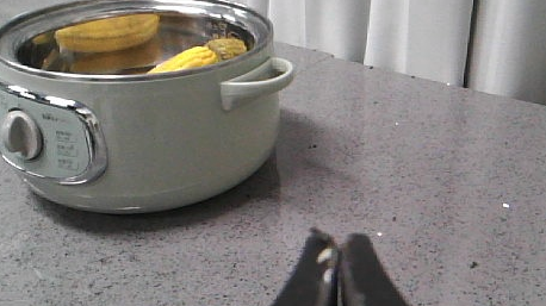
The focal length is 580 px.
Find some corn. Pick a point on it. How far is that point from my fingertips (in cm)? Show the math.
Where the fingertips would meet: pixel (342, 274), depth ≈ 11.7 cm
Corn: pixel (111, 33), depth ≈ 60.1 cm
Forward = object depth − fingertip depth = 60.1 − 11.7 = 48.4 cm
Right of the fingertips ≈ -23.4 cm
Down from the fingertips ≈ -11.6 cm
Straight-line distance = √(forward² + right² + down²) = √(48.4² + (-23.4)² + (-11.6)²) = 55.0 cm
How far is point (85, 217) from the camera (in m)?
0.495
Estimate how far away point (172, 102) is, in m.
0.444
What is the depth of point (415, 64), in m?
0.808
